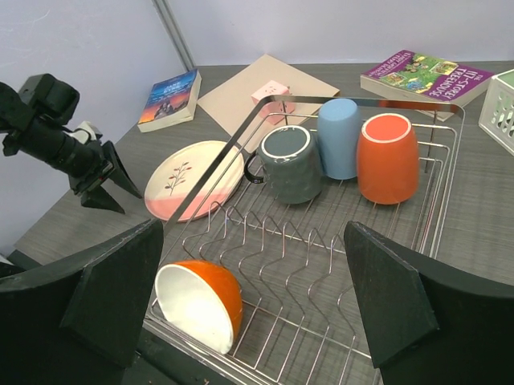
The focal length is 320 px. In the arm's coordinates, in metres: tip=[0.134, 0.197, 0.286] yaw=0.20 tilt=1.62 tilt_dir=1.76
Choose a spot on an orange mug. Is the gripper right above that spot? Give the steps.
Orange mug: pixel (388, 156)
Where the gripper would land: (331, 372)
Error right in the picture: about 0.113 m
Error up in the picture: about 0.202 m
Picture right, in the arm's axes = (cos(yaw), sin(yaw)) = (cos(0.20), sin(0.20)) = (0.980, 0.199)
Picture up, in the arm's axes = (-sin(yaw), cos(yaw)) = (-0.199, 0.980)
Move = error right * picture right + error up * picture up = 0.113 * (0.980, 0.199) + 0.202 * (-0.199, 0.980) = (0.071, 0.220) m
Target = tip + move = (0.134, 0.197) + (0.071, 0.220) = (0.205, 0.417) m
Distance to move = sqrt(0.071^2 + 0.220^2) = 0.231 m
Lined up (within 0.02 m)? 0.231 >= 0.02, so no
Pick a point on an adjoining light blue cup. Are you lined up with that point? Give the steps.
Adjoining light blue cup: pixel (340, 122)
Where the gripper would land: (331, 372)
Error right in the picture: about 0.069 m
Error up in the picture: about 0.266 m
Picture right, in the arm's axes = (cos(yaw), sin(yaw)) = (cos(0.20), sin(0.20)) = (0.980, 0.199)
Picture up, in the arm's axes = (-sin(yaw), cos(yaw)) = (-0.199, 0.980)
Move = error right * picture right + error up * picture up = 0.069 * (0.980, 0.199) + 0.266 * (-0.199, 0.980) = (0.015, 0.274) m
Target = tip + move = (0.134, 0.197) + (0.015, 0.274) = (0.149, 0.471) m
Distance to move = sqrt(0.015^2 + 0.274^2) = 0.274 m
Lined up (within 0.02 m)? 0.274 >= 0.02, so no
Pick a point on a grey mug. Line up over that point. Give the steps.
Grey mug: pixel (287, 152)
Where the gripper would land: (331, 372)
Error right in the picture: about -0.007 m
Error up in the picture: about 0.242 m
Picture right, in the arm's axes = (cos(yaw), sin(yaw)) = (cos(0.20), sin(0.20)) = (0.980, 0.199)
Picture up, in the arm's axes = (-sin(yaw), cos(yaw)) = (-0.199, 0.980)
Move = error right * picture right + error up * picture up = -0.007 * (0.980, 0.199) + 0.242 * (-0.199, 0.980) = (-0.055, 0.236) m
Target = tip + move = (0.134, 0.197) + (-0.055, 0.236) = (0.079, 0.433) m
Distance to move = sqrt((-0.055)^2 + 0.236^2) = 0.242 m
Lined up before the move (within 0.02 m)? 0.242 >= 0.02, so no
